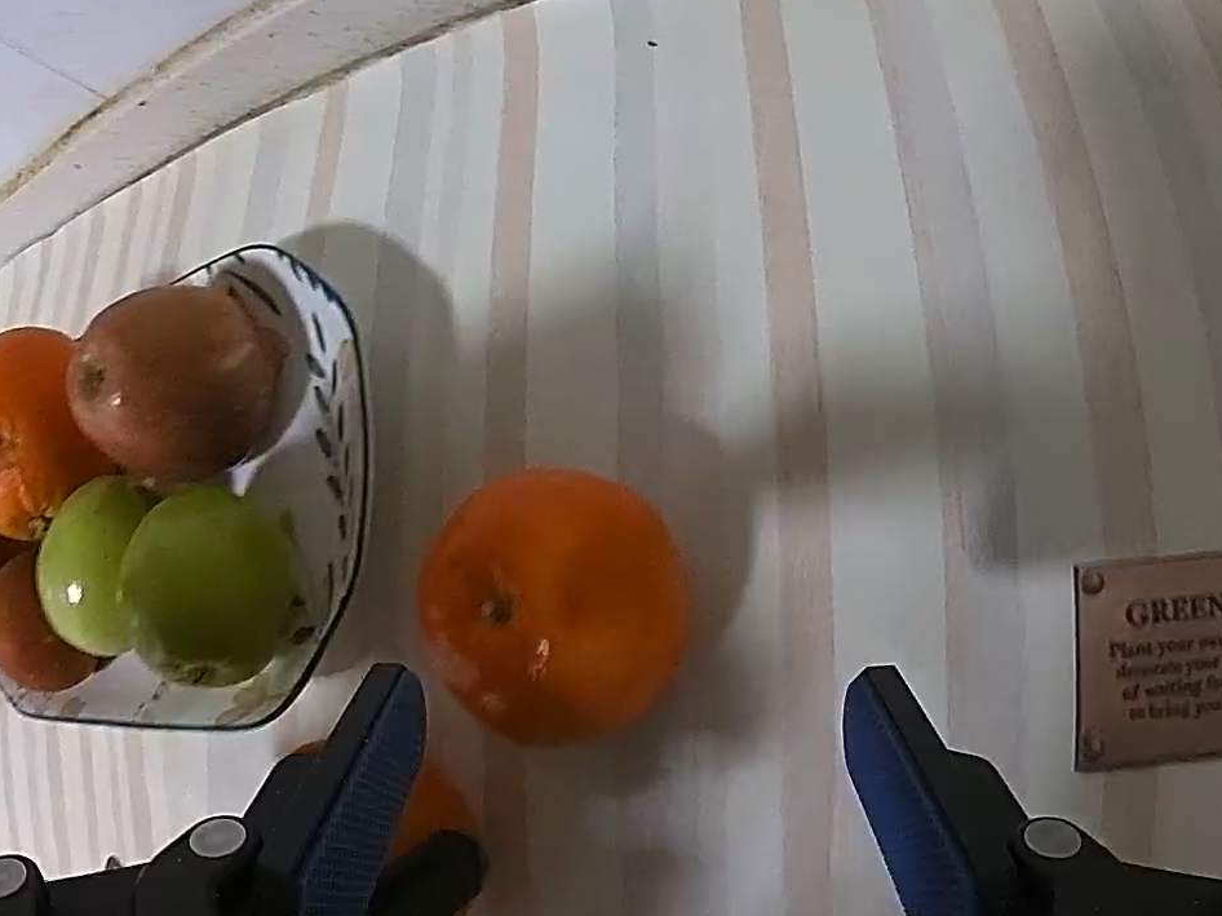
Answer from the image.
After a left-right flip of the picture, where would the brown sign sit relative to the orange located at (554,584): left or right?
left
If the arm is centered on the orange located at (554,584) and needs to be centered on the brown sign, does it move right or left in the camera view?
right
